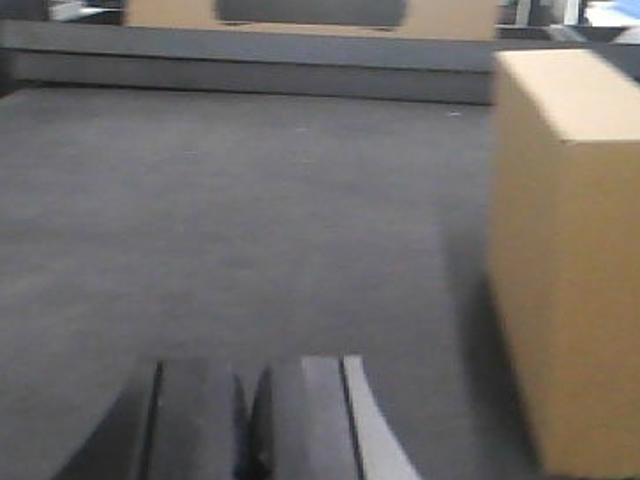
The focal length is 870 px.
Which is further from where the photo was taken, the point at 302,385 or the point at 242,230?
the point at 242,230

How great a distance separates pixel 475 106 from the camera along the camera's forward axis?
102.4 cm

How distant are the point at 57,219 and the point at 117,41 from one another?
0.46 meters

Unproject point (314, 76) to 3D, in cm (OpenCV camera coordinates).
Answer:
(-0.6, -19.4, 103.2)

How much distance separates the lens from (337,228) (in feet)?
2.11

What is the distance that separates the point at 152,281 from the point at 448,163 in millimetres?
366

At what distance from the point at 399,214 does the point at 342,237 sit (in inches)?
2.74

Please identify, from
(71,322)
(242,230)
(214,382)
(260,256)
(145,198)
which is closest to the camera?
(214,382)

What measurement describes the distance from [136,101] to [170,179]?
11.77 inches

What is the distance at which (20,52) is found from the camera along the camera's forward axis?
1034 mm

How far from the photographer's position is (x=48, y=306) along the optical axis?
0.50m

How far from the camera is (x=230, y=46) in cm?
102.1

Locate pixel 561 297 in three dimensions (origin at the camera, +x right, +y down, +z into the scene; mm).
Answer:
(95, 22, 365)

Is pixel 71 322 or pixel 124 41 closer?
pixel 71 322

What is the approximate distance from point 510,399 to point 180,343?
0.554ft

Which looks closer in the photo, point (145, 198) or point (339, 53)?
point (145, 198)

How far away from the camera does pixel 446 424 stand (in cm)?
42.0

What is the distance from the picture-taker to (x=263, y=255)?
1.927 ft

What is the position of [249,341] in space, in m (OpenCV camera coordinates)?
(-0.038, 0.054, 0.475)

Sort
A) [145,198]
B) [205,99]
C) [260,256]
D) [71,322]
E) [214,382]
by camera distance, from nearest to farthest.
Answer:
[214,382], [71,322], [260,256], [145,198], [205,99]

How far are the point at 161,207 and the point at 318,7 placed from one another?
1.492 ft

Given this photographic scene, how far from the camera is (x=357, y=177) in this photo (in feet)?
2.48

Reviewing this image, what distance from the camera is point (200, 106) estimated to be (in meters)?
0.98
